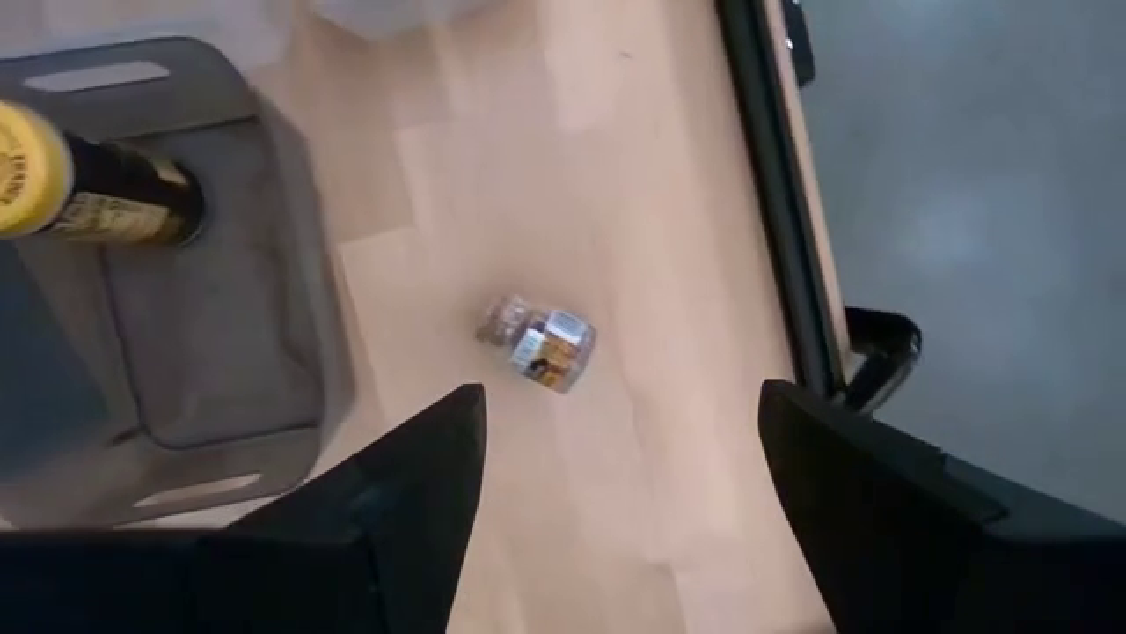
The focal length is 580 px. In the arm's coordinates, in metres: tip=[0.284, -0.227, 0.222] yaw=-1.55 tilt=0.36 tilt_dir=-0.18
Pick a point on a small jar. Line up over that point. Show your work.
Small jar: at (539, 340)
Going straight down, the gripper lands at: (554, 351)
Offset right in the picture ~ -0.008 m
Offset up in the picture ~ 0.006 m
Picture right, in the arm's axes = (cos(yaw), sin(yaw)) = (cos(-1.55), sin(-1.55)) = (0.021, -1.000)
Picture up, in the arm's axes = (-sin(yaw), cos(yaw)) = (1.000, 0.021)
Move = offset right * picture right + offset up * picture up = -0.008 * (0.021, -1.000) + 0.006 * (1.000, 0.021) = (0.006, 0.008) m
Goal = tip + move = (0.284, -0.227) + (0.006, 0.008) = (0.290, -0.219) m
Distance to move = sqrt(0.006**2 + 0.008**2) = 0.010 m
Already lined up (within 0.02 m)? 0.010 < 0.02, so yes
